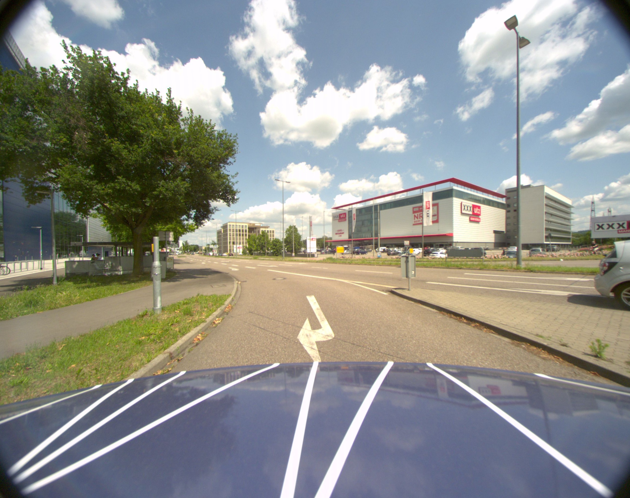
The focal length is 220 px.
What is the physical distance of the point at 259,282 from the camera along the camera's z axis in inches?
480

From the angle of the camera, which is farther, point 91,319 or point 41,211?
point 41,211

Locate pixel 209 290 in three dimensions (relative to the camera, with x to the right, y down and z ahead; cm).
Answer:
(-447, 164, 928)

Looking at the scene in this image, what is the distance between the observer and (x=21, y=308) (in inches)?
264

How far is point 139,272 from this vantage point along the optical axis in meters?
13.9

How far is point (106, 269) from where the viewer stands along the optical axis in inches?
631

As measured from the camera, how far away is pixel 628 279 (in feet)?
14.8

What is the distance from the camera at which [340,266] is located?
19.6m

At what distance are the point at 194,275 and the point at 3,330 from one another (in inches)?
408

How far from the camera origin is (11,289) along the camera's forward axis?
1129 cm

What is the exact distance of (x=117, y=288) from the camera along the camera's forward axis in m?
10.1

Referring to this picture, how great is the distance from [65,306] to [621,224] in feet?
244

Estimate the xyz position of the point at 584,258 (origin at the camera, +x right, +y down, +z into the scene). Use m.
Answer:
(25.39, 0.67, 20.90)

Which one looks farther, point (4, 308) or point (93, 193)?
point (93, 193)

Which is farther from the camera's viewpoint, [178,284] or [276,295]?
[178,284]

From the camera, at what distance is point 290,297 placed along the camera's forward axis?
8170mm

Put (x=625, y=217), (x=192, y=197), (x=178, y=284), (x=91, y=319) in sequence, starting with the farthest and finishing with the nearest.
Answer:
(x=625, y=217)
(x=192, y=197)
(x=178, y=284)
(x=91, y=319)

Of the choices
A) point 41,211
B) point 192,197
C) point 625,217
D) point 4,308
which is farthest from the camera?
point 625,217

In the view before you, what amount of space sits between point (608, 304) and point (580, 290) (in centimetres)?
326

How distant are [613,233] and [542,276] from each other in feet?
188

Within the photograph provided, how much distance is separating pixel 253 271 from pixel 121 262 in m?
9.56

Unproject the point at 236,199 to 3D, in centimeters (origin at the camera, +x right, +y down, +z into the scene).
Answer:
(-541, -350, 1501)

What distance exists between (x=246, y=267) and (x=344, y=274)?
13569 mm
